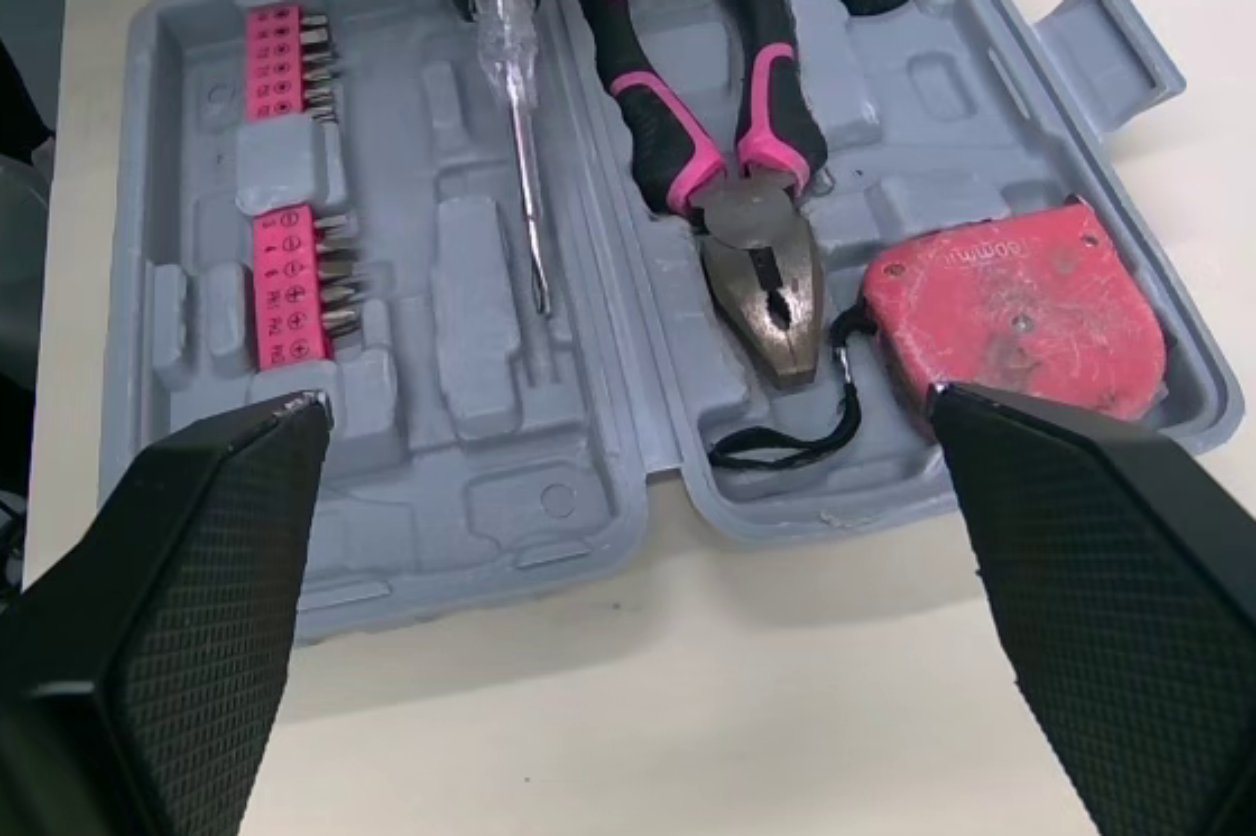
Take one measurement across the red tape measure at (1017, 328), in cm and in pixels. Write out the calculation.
True size ≈ 6.0 cm
Edge pixels: (891, 356), (1150, 300)
Apparent size = √((1150 - 891)² + (356 - 300)²) = 265 px
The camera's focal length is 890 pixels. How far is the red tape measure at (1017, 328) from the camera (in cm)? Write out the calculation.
Depth = focal length × true size / apparent size = 890 × 6.0 / 265 = 20.2 cm
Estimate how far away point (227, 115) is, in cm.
26.1
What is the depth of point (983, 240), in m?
0.206
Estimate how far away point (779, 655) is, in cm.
19.8
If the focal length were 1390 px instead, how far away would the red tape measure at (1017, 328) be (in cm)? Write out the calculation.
Depth = focal length × true size / apparent size = 1390 × 6.0 / 265 = 31.5 cm
